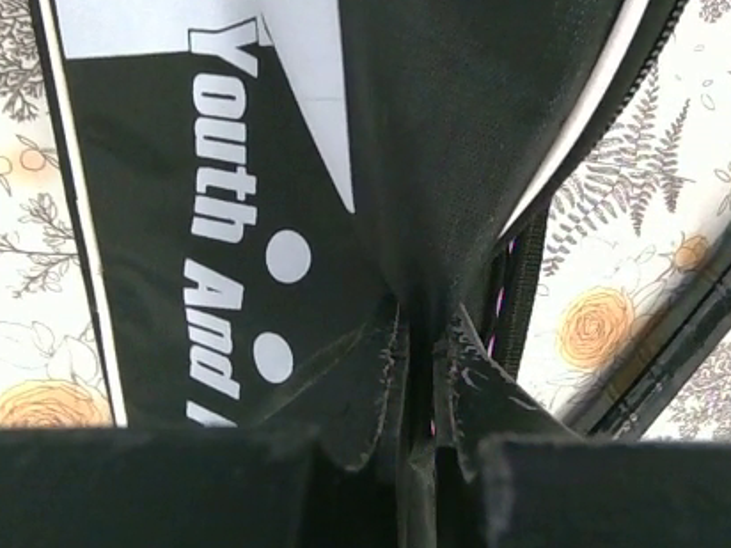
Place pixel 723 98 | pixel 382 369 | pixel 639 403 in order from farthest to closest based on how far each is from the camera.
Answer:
pixel 639 403 → pixel 723 98 → pixel 382 369

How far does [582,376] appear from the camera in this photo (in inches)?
12.04

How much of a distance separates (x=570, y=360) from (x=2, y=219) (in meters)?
0.22

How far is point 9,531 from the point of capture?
34 millimetres

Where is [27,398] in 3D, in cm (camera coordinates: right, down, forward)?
(-11.1, 4.0, 24.1)

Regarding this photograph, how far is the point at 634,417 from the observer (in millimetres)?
299

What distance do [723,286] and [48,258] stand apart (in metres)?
0.26

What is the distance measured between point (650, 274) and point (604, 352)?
0.133ft

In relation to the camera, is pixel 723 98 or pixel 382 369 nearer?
pixel 382 369

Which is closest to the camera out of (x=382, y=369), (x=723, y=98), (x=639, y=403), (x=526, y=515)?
(x=526, y=515)

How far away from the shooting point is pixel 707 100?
0.894 feet

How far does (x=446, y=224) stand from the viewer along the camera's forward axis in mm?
113

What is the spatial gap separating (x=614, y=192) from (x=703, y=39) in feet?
0.23

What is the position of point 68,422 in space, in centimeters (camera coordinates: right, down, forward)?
(-10.0, 5.0, 24.8)

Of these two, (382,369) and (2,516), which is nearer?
(2,516)

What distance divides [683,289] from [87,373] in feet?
0.81

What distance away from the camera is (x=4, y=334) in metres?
0.23

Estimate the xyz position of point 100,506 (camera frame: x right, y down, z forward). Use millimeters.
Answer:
(-12, 11, 34)

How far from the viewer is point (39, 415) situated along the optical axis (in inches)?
9.64

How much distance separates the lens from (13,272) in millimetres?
225

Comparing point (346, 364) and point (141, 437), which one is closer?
point (141, 437)

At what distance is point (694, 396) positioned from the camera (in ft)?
1.09

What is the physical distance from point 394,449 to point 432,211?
49mm
